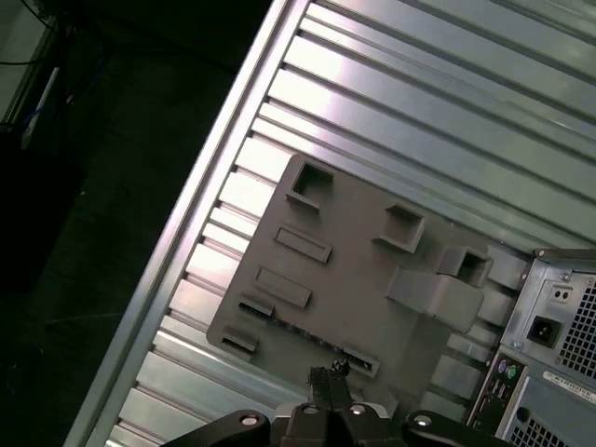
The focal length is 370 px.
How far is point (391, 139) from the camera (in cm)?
37.5
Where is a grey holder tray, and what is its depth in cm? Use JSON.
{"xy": [318, 293], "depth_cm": 36.1}
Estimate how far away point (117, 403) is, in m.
0.363
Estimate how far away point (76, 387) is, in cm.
113.9
